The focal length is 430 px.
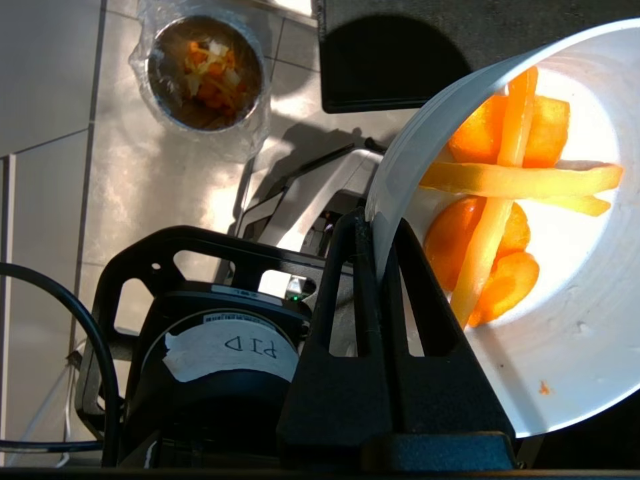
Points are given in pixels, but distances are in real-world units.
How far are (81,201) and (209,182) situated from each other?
287 millimetres

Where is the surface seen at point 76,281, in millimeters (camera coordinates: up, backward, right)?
(-107, -1114, -619)

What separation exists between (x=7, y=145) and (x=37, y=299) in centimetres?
36.2

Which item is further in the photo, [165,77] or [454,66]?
[165,77]

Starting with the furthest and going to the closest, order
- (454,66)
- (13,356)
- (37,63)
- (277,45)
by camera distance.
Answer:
1. (277,45)
2. (13,356)
3. (37,63)
4. (454,66)

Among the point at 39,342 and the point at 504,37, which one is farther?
the point at 39,342

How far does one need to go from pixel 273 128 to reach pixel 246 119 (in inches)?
11.28

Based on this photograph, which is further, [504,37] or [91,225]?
[91,225]

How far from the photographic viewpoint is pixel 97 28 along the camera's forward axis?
0.878 m

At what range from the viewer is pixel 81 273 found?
1.110 m

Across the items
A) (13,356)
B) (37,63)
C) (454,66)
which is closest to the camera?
(454,66)

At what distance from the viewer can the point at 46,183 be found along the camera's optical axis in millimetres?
775

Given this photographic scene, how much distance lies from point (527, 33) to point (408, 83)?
8.5cm

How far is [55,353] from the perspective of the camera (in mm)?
1014

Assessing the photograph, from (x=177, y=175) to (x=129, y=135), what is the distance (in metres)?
0.137

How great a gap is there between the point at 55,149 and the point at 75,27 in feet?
0.701

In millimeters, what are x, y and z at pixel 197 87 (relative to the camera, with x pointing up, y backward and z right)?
(283, -812, -226)

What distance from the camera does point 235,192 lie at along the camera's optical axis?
1.099 meters

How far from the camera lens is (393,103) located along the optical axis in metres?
0.274

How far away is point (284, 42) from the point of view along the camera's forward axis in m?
0.995

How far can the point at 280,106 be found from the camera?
1.043m

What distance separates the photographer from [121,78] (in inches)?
38.01

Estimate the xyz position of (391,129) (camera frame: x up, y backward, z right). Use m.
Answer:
(0.280, -1.093, 0.179)
